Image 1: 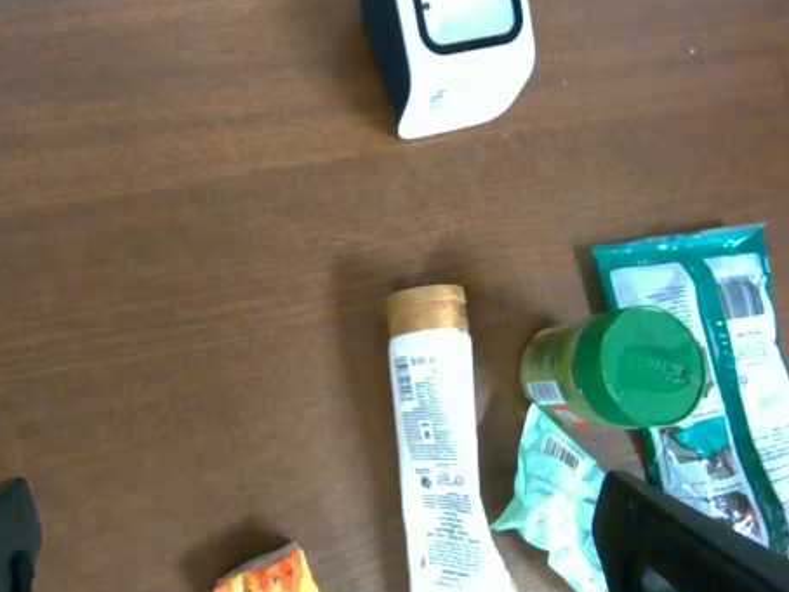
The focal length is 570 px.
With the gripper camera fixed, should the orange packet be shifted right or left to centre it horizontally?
Right.
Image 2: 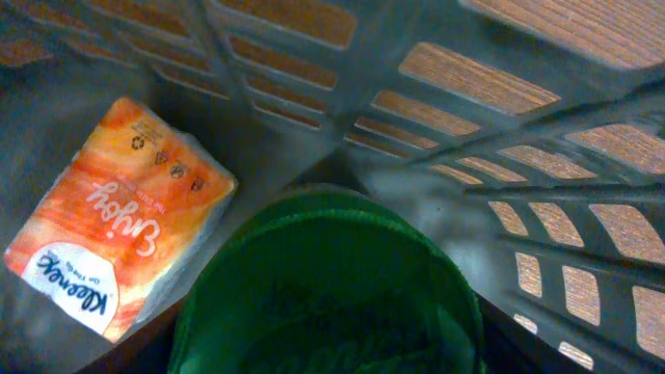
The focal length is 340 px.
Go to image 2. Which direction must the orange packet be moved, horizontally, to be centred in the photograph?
Right.
